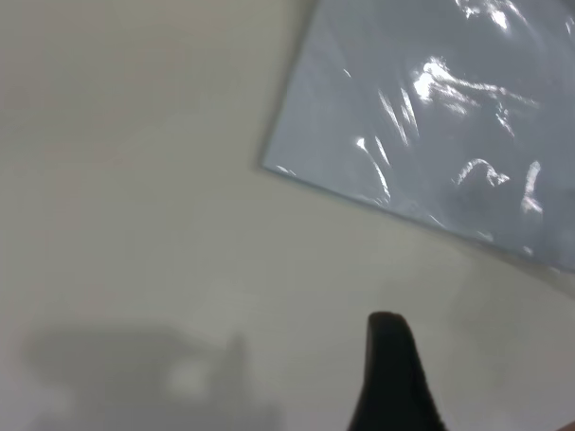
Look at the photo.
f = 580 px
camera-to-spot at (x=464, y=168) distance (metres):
0.482
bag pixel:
(x=440, y=112)
